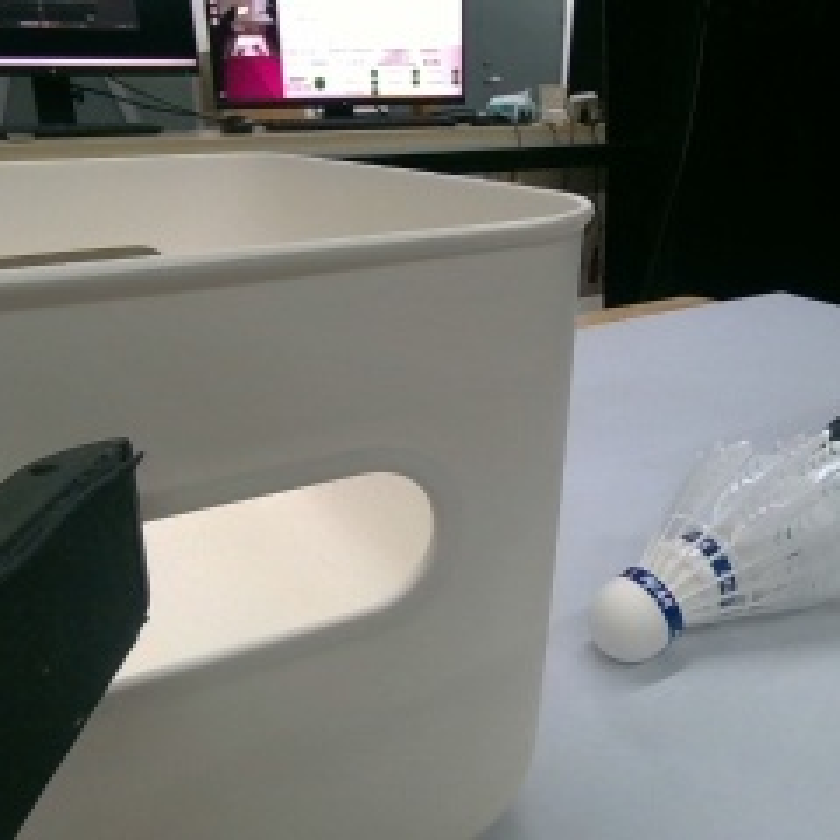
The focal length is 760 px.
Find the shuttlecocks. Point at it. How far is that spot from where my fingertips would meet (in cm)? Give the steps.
Where the fingertips would meet: pixel (486, 470), depth ~ 11.4 cm
Shuttlecocks: pixel (729, 540), depth ~ 24.6 cm
Forward = object depth - fingertip depth = 24.6 - 11.4 = 13.2 cm
Right of the fingertips ~ 9.0 cm
Down from the fingertips ~ 3.2 cm
Distance = sqrt(forward**2 + right**2 + down**2) = sqrt(13.2**2 + 9.0**2 + 3.2**2) = 16.3 cm
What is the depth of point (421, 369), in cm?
11.8
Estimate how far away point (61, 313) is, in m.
0.091
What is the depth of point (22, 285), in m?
0.088
